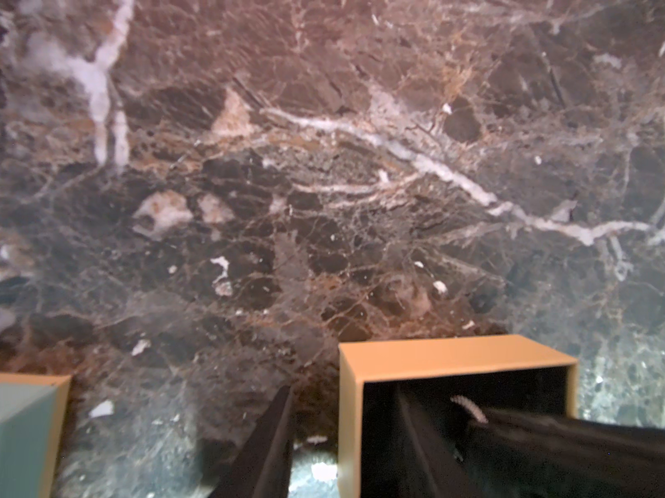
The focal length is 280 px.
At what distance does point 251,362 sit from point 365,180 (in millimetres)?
72

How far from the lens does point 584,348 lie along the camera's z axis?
0.408 feet

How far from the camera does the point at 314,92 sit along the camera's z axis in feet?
0.318

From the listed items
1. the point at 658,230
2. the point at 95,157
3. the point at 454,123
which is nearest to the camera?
the point at 95,157

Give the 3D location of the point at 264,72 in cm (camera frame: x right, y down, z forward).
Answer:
(-2.3, -5.6, 9.4)

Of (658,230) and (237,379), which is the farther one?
(658,230)

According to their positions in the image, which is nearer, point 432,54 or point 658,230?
point 432,54

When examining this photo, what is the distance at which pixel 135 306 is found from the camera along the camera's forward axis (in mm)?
90

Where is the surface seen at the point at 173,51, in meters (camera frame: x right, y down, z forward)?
(-0.050, -0.058, 0.088)

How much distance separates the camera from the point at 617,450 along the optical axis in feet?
0.204

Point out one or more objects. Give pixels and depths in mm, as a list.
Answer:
- open tan box (454, 355): 94 mm

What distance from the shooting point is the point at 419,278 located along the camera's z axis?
0.108m

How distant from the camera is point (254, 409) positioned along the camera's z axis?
3.86 inches

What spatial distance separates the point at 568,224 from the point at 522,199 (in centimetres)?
2.7

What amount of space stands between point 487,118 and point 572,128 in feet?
0.143

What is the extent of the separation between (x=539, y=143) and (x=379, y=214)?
0.078 meters

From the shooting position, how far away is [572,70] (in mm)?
117

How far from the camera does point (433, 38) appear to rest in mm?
104
